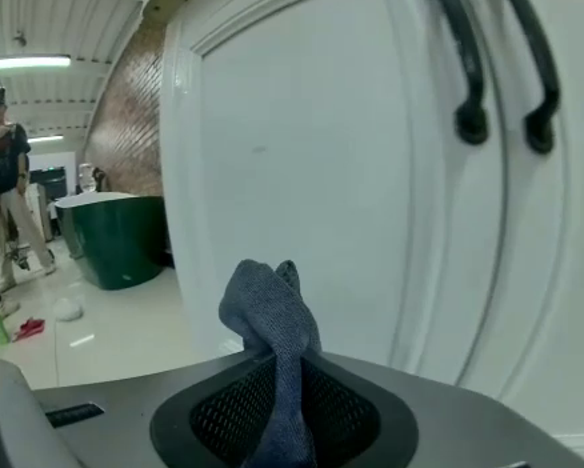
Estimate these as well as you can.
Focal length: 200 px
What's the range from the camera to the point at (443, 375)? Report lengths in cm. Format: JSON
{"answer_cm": 10.6}
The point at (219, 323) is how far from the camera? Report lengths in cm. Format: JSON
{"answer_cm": 24.7}
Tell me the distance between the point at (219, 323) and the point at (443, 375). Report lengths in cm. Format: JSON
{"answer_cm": 25.3}
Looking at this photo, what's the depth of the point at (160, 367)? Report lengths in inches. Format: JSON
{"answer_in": 18.4}
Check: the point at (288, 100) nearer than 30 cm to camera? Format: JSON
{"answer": true}
